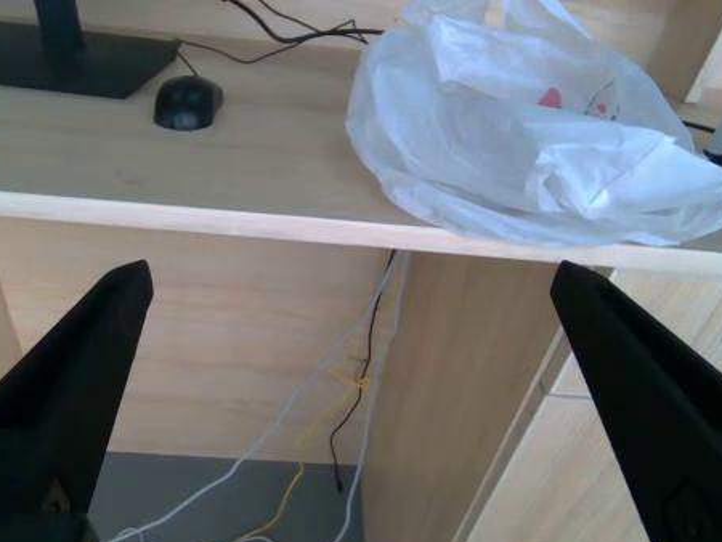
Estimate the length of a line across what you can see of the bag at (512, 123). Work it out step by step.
Physical size ≈ 23.1 cm
Endpoints: (347, 123), (681, 123)
Apparent size = 681 - 347 = 334 px
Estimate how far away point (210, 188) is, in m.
0.347
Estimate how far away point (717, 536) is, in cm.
7.5
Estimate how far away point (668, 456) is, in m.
0.086
